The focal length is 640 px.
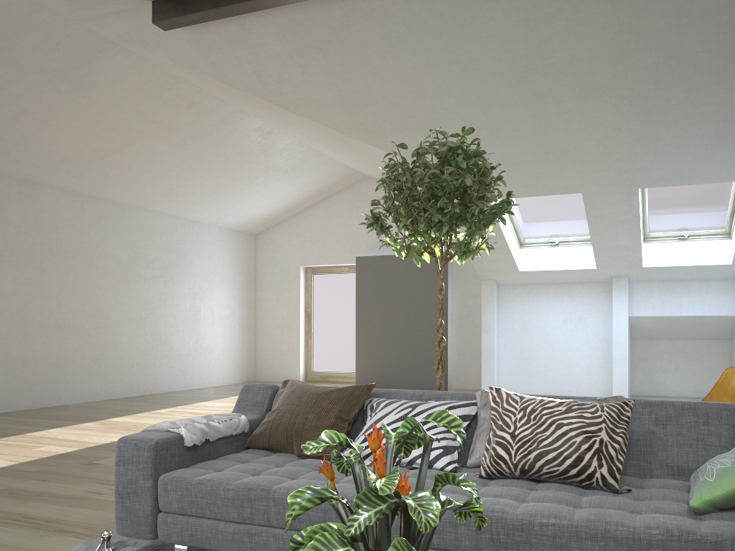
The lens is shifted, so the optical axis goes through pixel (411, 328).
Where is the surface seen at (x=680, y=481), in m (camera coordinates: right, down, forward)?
(0.99, 0.57, 2.36)

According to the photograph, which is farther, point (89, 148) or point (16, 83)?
point (89, 148)

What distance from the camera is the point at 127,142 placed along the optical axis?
25.2ft

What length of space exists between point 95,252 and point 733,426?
27.7ft

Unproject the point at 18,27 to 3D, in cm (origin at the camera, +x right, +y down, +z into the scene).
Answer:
(-337, -258, 546)

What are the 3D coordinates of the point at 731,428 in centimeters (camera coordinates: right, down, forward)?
(123, 39, 245)

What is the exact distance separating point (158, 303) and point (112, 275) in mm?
954

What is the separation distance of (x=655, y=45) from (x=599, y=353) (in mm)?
4782

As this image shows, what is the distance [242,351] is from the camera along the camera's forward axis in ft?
38.4

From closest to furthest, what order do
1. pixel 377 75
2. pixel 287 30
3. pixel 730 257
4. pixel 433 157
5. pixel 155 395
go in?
pixel 287 30 < pixel 377 75 < pixel 433 157 < pixel 730 257 < pixel 155 395

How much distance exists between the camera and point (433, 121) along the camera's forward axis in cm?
622

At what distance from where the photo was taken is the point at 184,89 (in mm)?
7069

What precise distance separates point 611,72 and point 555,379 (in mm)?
4844

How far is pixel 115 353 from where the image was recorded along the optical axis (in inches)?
353

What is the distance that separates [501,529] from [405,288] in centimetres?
876

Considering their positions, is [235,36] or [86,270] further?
[86,270]

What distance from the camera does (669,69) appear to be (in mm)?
5220

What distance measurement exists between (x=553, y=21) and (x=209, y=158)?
5.40m

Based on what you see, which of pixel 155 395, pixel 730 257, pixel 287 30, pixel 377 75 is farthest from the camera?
pixel 155 395

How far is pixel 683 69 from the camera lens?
5.20 m

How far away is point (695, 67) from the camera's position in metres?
5.15

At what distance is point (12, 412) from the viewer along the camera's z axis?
7482 millimetres

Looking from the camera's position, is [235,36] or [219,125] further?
[219,125]
